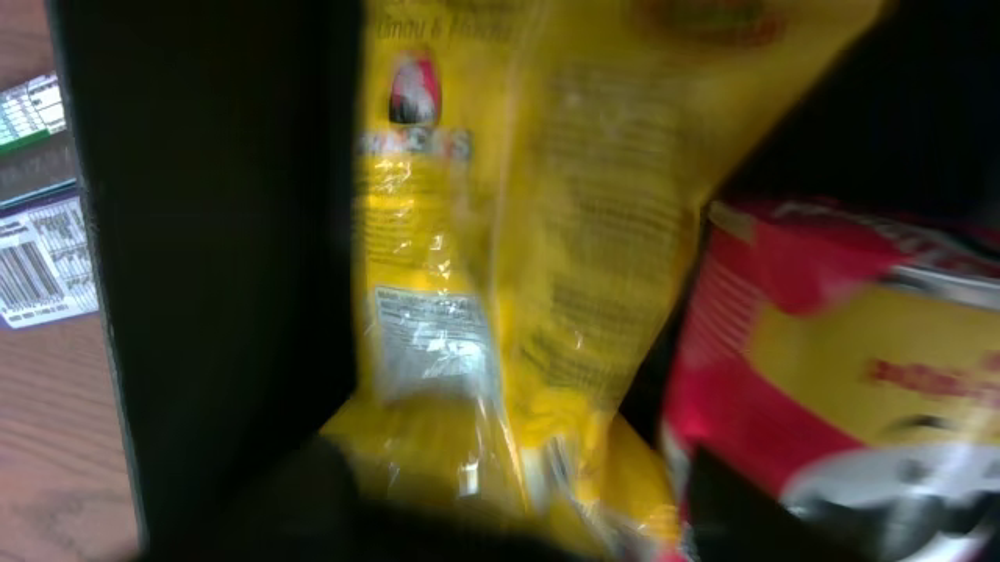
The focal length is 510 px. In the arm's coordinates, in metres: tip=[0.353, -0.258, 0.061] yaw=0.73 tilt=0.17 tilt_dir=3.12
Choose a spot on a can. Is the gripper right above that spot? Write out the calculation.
Can: at (835, 389)
Spot straight below the gripper: (528, 316)
Error right in the picture ~ 0.057 m
Error up in the picture ~ 0.019 m, ignoring height (the point only appears below the landing spot because of the viewpoint)
Picture right, in the arm's axes = (cos(yaw), sin(yaw)) = (cos(0.73), sin(0.73)) = (0.745, 0.667)
Picture up, in the arm's axes = (-sin(yaw), cos(yaw)) = (-0.667, 0.745)
Move = error right * picture right + error up * picture up = 0.057 * (0.745, 0.667) + 0.019 * (-0.667, 0.745) = (0.030, 0.052) m
Target = tip + move = (0.353, -0.258) + (0.030, 0.052) = (0.383, -0.206) m
Distance to move = sqrt(0.030**2 + 0.052**2) = 0.060 m
Lined up (within 0.02 m)? 0.060 >= 0.02, so no
